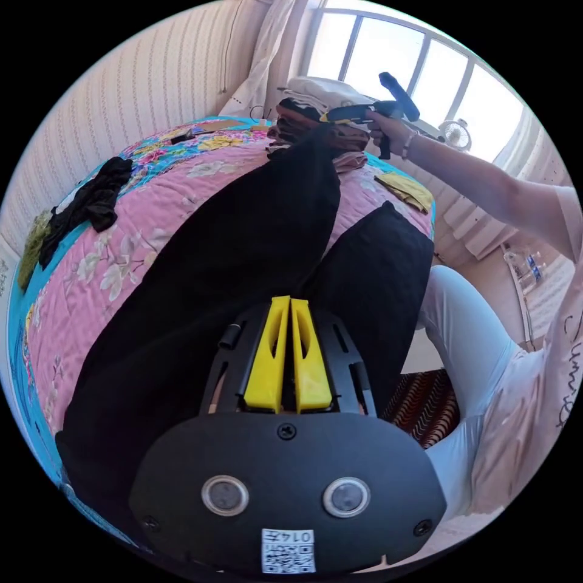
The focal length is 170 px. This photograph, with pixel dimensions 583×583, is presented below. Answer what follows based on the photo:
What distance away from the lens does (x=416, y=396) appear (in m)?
0.42

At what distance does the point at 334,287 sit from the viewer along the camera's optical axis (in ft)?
0.91

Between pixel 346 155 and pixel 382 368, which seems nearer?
pixel 382 368

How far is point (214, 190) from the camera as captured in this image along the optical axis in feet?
1.27

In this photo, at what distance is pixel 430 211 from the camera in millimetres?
556

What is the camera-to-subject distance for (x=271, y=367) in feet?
0.24

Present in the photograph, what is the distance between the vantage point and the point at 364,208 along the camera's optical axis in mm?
446

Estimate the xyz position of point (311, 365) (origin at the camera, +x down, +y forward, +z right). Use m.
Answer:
(0.031, 0.075, 0.008)

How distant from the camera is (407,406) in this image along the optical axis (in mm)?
419

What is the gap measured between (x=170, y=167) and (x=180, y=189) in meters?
0.28

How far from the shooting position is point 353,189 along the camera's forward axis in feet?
1.62

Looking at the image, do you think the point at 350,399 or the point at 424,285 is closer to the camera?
the point at 350,399

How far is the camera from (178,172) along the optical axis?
1.384 feet

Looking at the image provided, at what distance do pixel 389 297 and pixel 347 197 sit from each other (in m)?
0.35

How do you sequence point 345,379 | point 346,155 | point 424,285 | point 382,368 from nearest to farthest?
point 345,379, point 382,368, point 424,285, point 346,155

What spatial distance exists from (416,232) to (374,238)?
0.22 meters

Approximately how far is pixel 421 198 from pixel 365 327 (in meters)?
0.71

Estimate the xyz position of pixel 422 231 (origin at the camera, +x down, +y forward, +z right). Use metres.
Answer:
(-0.234, 0.471, 0.449)

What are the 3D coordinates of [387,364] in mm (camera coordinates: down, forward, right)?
(112, 251, 157)

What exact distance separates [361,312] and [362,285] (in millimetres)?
51

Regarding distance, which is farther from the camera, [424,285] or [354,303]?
[424,285]

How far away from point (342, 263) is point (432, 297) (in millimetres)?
344

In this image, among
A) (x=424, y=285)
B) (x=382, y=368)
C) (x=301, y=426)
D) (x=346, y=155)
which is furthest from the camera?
(x=346, y=155)
